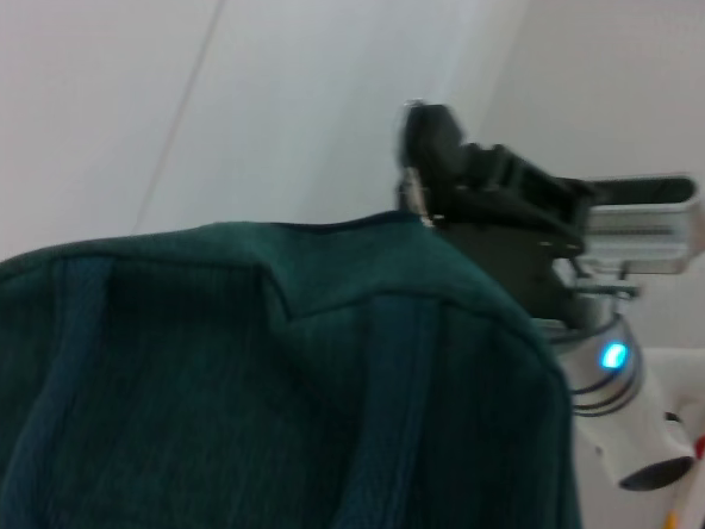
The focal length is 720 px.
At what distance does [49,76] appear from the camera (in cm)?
49.2

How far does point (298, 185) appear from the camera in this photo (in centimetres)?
88.4

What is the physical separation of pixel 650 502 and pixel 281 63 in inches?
44.02

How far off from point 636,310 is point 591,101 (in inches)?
16.15

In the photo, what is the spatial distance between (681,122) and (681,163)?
7.9 centimetres

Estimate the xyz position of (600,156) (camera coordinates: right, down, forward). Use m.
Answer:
(0.477, -0.208, 1.415)

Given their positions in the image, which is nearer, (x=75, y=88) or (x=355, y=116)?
(x=75, y=88)

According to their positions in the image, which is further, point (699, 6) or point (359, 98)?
point (699, 6)

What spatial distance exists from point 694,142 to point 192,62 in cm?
109.7

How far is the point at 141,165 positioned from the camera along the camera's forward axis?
1.999ft

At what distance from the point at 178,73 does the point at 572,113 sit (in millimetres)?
1004

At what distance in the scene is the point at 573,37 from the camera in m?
1.430

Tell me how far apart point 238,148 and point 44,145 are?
251 mm

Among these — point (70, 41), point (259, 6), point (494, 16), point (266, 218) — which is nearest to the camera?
point (70, 41)

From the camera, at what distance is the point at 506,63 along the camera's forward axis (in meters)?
1.453

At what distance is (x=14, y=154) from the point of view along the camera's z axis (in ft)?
1.604

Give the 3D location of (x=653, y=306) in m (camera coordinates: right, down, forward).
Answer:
(0.570, 0.080, 1.400)

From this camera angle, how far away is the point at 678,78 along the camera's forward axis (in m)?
1.399

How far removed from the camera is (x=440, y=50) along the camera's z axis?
114.8 centimetres

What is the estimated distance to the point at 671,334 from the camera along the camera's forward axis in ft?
4.577

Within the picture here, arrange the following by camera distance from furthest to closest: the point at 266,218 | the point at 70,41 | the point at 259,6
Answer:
1. the point at 266,218
2. the point at 259,6
3. the point at 70,41

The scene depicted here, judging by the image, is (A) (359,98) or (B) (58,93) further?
(A) (359,98)

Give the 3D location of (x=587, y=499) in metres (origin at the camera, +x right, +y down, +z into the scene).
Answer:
(0.447, 0.449, 1.404)
